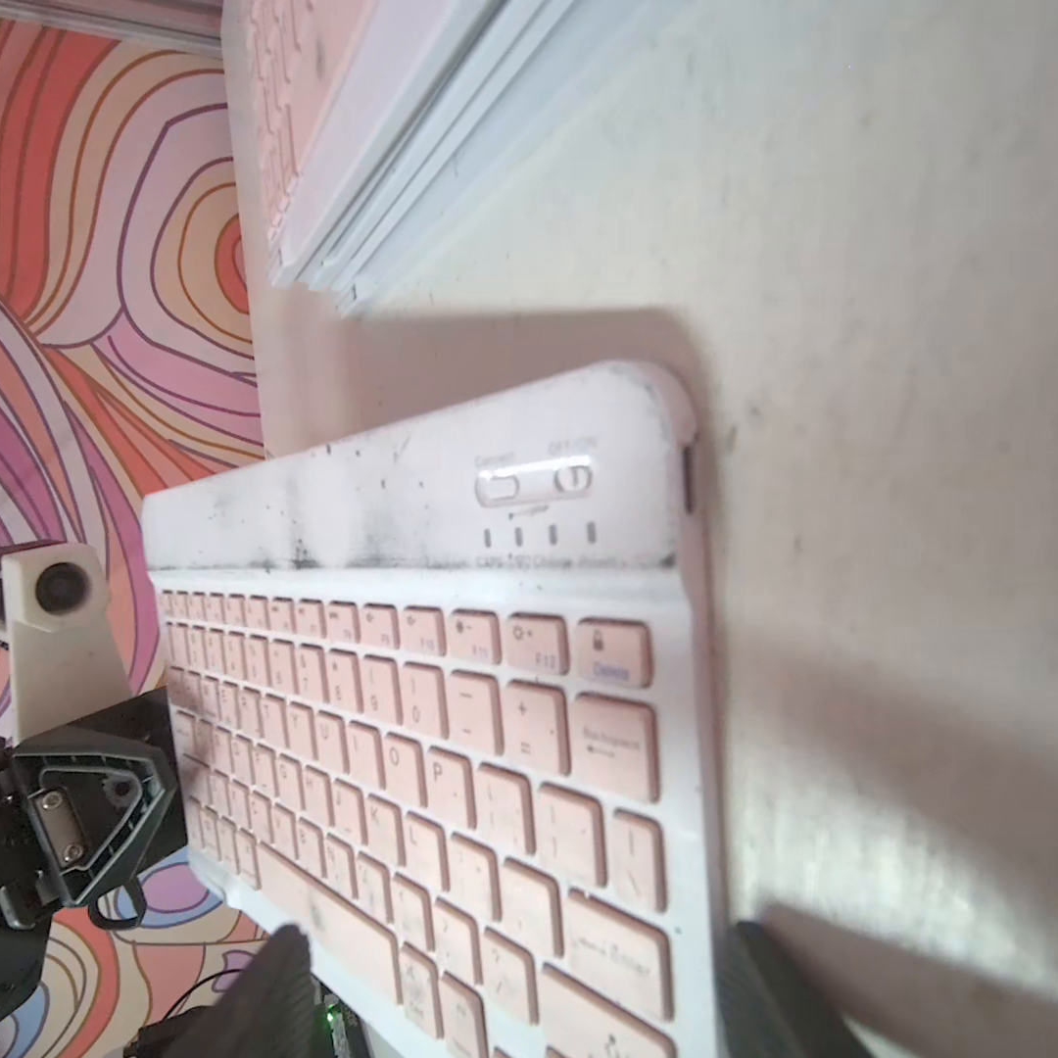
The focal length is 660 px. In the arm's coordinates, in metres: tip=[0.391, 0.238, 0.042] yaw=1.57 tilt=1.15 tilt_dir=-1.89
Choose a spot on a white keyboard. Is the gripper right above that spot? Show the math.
White keyboard: at (437, 618)
Going straight down, the gripper lands at: (645, 918)
Offset right in the image ≈ -0.054 m
Offset up in the image ≈ 0.036 m
Image right, in the arm's axes = (cos(yaw), sin(yaw)) = (cos(1.57), sin(1.57)) = (0.001, 1.000)
Image up, in the arm's axes = (-sin(yaw), cos(yaw)) = (-1.000, 0.001)
Move = offset right × image right + offset up × image up = -0.054 × (0.001, 1.000) + 0.036 × (-1.000, 0.001) = (-0.036, -0.054) m
New position = tip + move = (0.391, 0.238) + (-0.036, -0.054) = (0.355, 0.184) m
Distance to move = √((-0.036)² + (-0.054)²) = 0.065 m
Lined up (within 0.02 m)? 0.065 ≥ 0.02, so no
